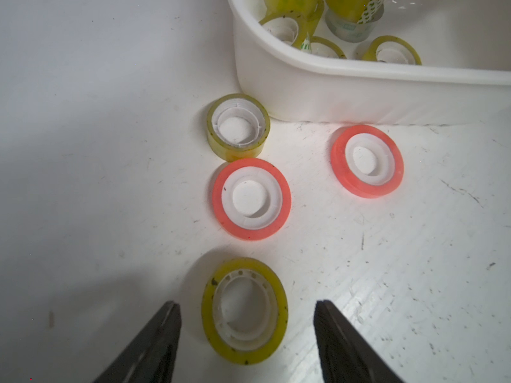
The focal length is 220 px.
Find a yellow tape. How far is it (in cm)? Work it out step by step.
Location: (238, 265)
Opposite edges: (201, 311), (287, 311)
Span in the image = 287 - 201 = 86 px
True span ≈ 4.4 cm
Depth = focal length × true span / span in the image = 220 × 4.4 / 86 = 11.3 cm
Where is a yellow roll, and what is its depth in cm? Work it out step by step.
Location: (245, 347)
Opposite edges: (201, 315), (287, 307)
Span in the image = √((287 - 201)² + (315 - 307)²) = 86 px
True span ≈ 4.4 cm
Depth = focal length × true span / span in the image = 220 × 4.4 / 86 = 11.3 cm
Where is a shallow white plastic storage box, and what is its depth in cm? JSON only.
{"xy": [483, 45], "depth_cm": 19.7}
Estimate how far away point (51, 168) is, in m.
0.136
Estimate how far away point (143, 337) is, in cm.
7.2
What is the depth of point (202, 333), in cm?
12.0
